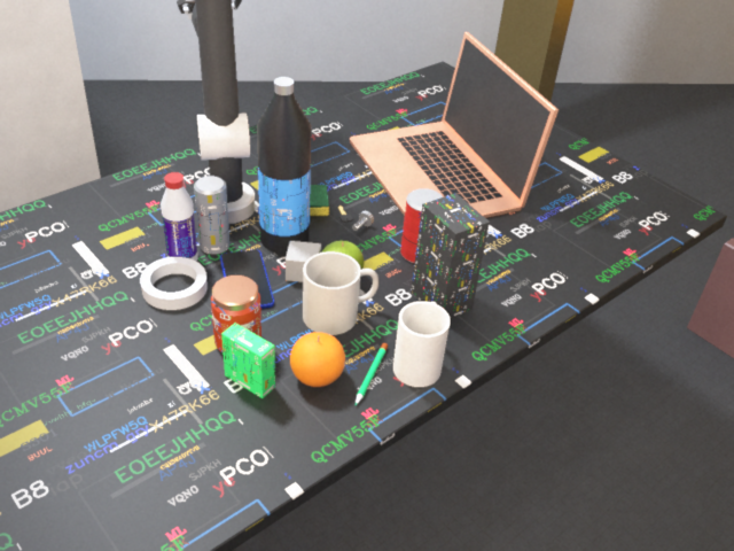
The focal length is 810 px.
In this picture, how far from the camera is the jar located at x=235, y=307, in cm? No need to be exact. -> Approx. 116 centimetres
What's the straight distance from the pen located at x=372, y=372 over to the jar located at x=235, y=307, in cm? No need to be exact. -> Approx. 23 centimetres
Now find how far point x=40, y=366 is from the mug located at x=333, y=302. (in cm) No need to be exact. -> Approx. 44 centimetres
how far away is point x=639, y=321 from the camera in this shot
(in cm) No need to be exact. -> Approx. 254 centimetres
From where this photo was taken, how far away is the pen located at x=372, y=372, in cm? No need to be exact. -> Approx. 121 centimetres
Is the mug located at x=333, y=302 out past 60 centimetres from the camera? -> Yes
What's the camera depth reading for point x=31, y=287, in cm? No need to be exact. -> Approx. 132 centimetres
